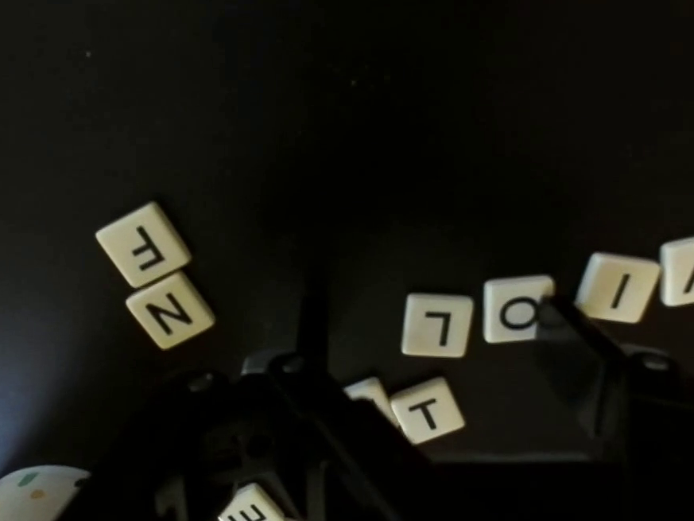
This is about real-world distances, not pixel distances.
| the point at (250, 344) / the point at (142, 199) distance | 53 mm |
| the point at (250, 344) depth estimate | 176 mm |
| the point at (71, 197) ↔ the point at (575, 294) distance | 144 mm |
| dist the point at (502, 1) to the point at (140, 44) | 87 mm |
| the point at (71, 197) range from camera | 155 mm |
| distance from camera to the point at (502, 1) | 139 mm |
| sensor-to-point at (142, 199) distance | 156 mm |
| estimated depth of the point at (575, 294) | 172 mm |
